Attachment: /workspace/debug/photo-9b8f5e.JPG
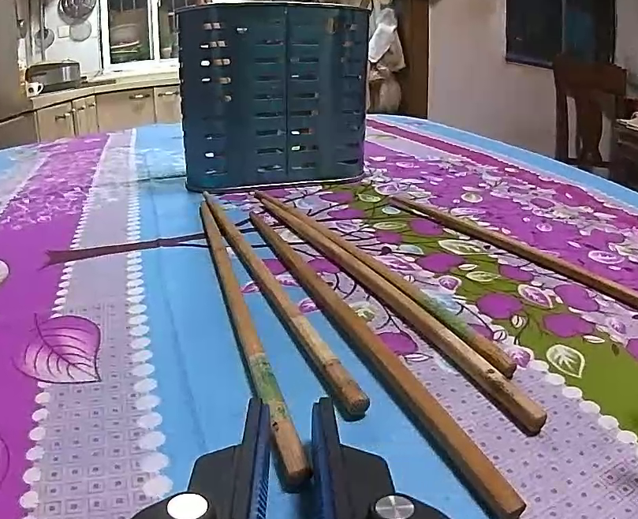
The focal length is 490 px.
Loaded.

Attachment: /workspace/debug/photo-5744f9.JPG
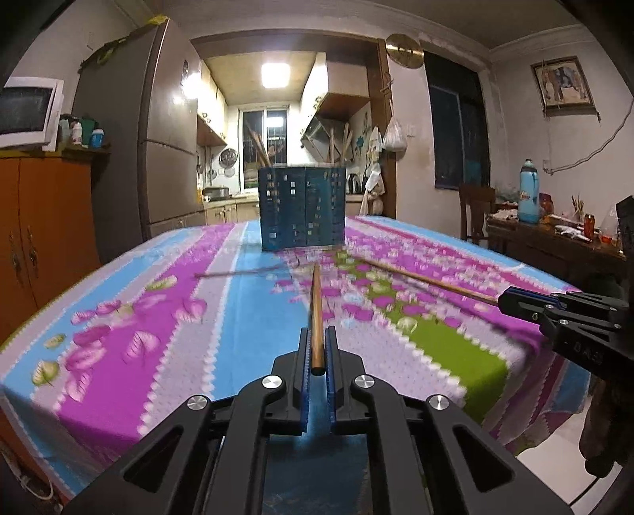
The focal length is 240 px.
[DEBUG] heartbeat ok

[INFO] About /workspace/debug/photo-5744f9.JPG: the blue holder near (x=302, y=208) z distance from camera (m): 0.38
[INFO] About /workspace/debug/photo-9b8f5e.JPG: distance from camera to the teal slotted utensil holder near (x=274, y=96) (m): 0.34
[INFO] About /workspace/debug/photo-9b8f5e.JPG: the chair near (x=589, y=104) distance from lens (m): 1.80
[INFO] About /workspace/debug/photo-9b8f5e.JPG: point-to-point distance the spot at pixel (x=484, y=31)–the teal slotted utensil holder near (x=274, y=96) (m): 1.60
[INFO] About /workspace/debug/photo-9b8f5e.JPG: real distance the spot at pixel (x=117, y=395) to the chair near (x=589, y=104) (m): 2.19
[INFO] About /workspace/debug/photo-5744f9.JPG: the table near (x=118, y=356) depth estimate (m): 0.13
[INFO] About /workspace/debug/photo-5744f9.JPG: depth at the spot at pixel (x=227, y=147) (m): 3.16
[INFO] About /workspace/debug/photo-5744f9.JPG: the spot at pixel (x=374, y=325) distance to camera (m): 0.18
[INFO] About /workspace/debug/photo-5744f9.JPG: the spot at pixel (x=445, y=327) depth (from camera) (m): 0.17
